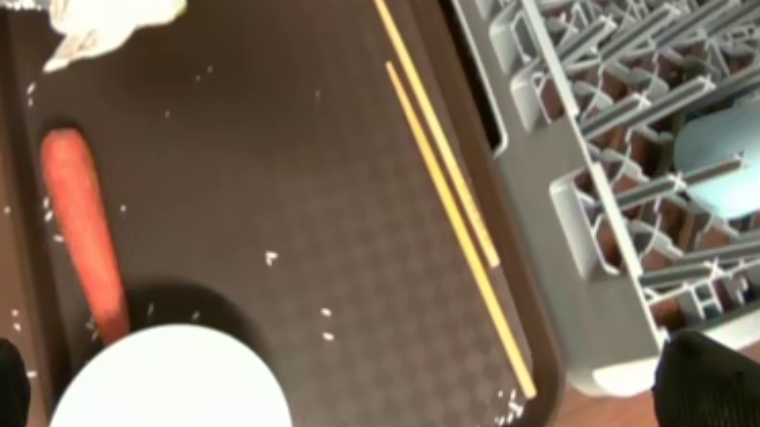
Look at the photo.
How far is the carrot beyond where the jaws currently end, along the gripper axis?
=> Close to 0.256m.
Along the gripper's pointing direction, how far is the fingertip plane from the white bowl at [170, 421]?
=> Approx. 0.184m.
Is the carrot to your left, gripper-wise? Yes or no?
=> yes
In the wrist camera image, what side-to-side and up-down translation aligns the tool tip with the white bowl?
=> 0.093m left and 0.227m down.
